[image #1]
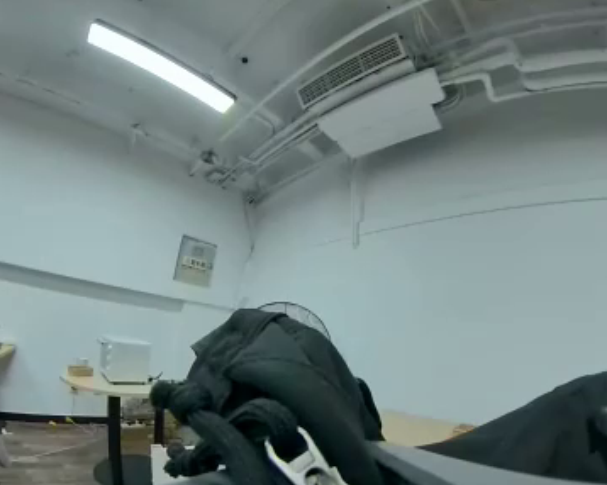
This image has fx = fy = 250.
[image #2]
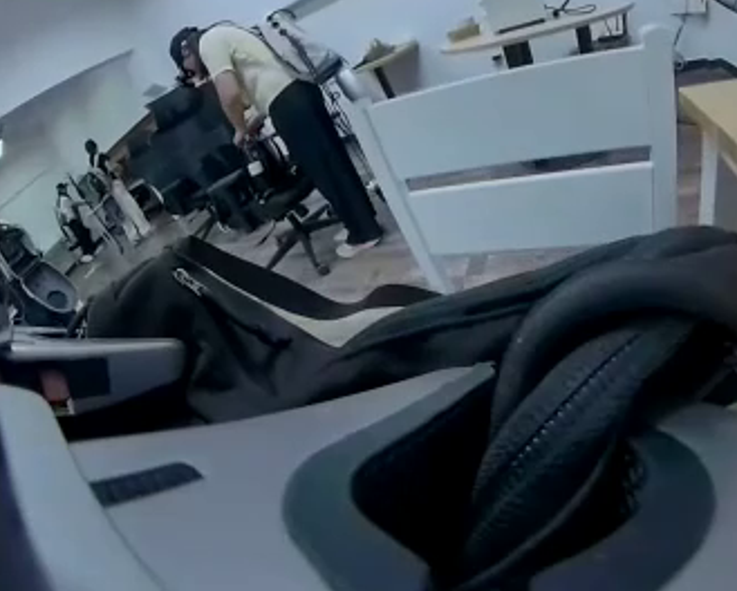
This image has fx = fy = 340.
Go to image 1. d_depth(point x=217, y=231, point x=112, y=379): 2.18 meters
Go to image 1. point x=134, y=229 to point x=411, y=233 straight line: 2.89 meters
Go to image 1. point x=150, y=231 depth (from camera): 2.92 meters
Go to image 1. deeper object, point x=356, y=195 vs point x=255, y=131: point x=255, y=131
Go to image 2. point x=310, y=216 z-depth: 2.23 meters
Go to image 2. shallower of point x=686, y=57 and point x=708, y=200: point x=708, y=200
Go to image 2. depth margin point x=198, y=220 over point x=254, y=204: 2.13 meters
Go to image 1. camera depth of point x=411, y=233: 1.95 meters
